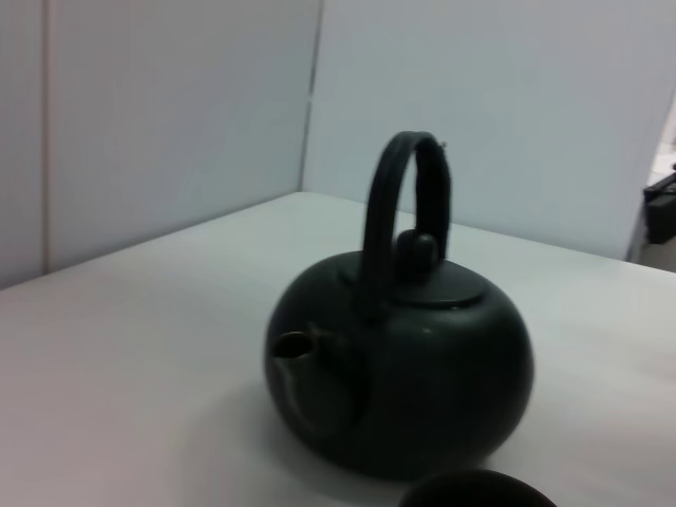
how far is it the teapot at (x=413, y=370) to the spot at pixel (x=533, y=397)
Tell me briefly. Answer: That's roughly 160 millimeters.
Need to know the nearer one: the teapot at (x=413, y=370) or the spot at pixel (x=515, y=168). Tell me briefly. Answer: It's the teapot at (x=413, y=370).
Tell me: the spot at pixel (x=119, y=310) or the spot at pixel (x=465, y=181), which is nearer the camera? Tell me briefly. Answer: The spot at pixel (x=119, y=310) is closer.
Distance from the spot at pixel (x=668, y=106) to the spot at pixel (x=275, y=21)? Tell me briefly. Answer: Roughly 412 millimeters.
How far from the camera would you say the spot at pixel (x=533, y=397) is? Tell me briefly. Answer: It's roughly 394 millimeters from the lens.
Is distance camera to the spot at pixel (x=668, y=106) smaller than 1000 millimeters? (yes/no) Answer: yes
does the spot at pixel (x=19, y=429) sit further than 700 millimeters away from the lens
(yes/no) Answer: no
